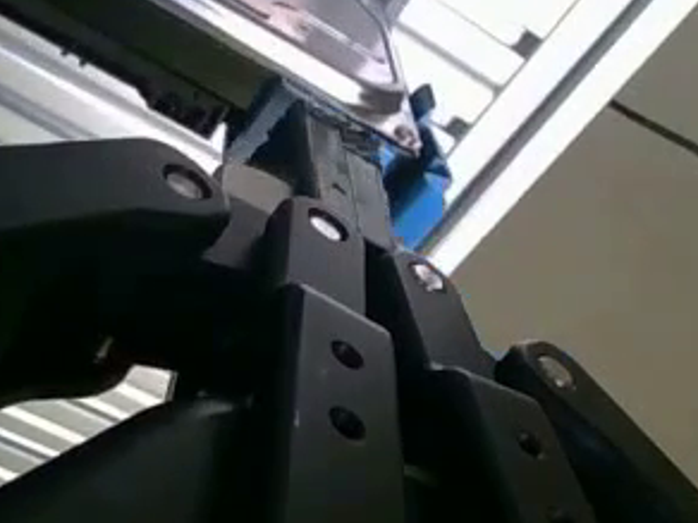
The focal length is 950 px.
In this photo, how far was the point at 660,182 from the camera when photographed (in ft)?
4.236

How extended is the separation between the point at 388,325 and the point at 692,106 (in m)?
1.172

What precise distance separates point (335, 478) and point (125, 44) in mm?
108

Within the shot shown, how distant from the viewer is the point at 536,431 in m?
0.100

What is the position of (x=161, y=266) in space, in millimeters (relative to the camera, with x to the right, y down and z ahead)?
(-21, 0, 107)

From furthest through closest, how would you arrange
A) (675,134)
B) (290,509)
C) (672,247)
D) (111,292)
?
(672,247)
(675,134)
(111,292)
(290,509)

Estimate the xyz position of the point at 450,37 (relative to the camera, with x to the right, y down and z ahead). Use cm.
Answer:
(3.5, -7.9, 33.0)

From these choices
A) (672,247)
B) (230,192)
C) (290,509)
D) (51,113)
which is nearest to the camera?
(290,509)

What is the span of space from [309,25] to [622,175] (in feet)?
3.810

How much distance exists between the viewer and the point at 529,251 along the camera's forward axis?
135.5cm

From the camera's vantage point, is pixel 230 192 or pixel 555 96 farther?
pixel 555 96

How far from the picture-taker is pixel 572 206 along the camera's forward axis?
1.307 metres

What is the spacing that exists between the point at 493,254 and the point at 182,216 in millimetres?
1272

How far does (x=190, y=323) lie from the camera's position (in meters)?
0.114

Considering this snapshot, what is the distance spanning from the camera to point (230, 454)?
0.087 m

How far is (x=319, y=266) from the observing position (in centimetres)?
11.1

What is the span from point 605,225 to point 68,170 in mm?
1286

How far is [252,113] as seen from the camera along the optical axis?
0.172 m

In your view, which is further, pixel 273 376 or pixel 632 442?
pixel 632 442

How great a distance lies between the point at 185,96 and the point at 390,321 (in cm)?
7.2

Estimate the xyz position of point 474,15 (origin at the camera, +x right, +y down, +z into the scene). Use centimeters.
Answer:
(4.3, -8.5, 32.7)

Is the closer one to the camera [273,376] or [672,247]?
[273,376]

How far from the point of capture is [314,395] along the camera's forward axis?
8.7cm
